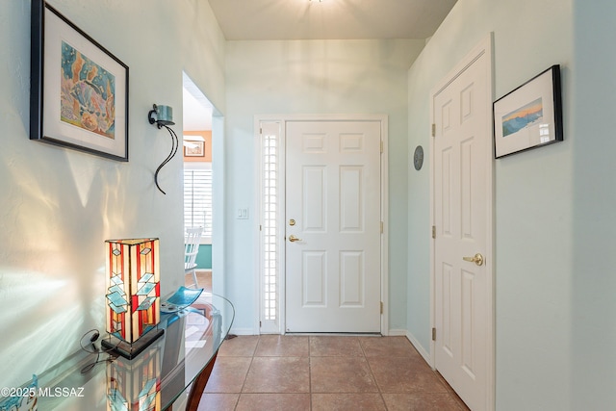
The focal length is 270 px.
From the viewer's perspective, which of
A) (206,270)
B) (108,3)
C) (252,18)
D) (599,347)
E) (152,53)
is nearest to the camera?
(599,347)

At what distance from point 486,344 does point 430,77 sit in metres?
1.95

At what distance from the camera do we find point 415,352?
2402 mm

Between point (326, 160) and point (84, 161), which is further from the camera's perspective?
point (326, 160)

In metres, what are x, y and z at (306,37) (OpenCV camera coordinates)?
(-0.01, -1.64, 2.67)

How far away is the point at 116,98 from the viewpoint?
1.13 metres

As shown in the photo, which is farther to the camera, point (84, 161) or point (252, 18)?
point (252, 18)

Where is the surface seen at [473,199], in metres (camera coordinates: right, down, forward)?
(1.00, -0.04, 1.67)

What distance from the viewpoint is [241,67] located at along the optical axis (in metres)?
2.75

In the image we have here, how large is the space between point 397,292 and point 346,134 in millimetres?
1649

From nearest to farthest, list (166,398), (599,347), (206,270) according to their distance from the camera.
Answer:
(166,398) → (599,347) → (206,270)

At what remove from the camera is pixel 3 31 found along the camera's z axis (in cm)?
69

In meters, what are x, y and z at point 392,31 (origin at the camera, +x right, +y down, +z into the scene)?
(0.79, -1.64, 2.58)

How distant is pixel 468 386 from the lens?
5.61 feet

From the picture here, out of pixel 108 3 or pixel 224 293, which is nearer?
pixel 108 3

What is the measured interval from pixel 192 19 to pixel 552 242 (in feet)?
8.07

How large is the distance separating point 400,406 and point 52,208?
209 cm

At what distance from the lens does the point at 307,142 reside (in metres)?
2.72

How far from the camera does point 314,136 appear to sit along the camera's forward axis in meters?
2.72

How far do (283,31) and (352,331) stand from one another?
2966 millimetres

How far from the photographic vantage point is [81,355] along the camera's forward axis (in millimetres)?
913

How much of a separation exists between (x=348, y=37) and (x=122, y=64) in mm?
2171

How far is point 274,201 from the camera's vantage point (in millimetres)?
2742
